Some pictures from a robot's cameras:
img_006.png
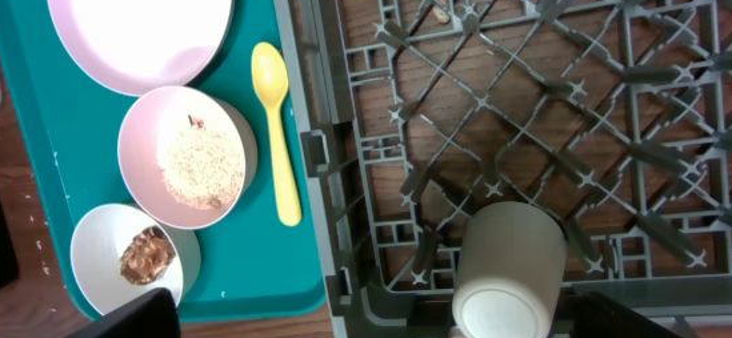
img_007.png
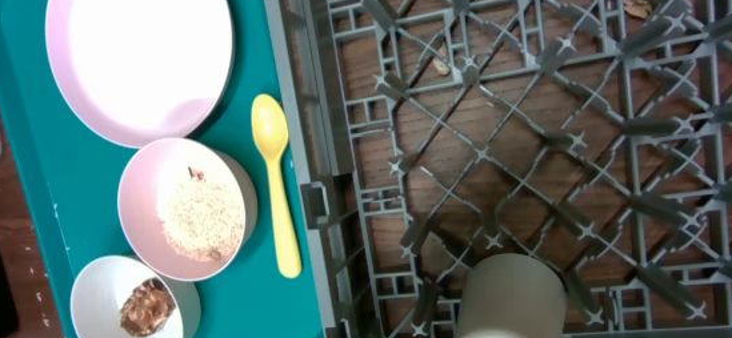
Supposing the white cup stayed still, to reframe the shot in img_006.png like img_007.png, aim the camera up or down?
up
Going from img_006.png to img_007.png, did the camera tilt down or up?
up
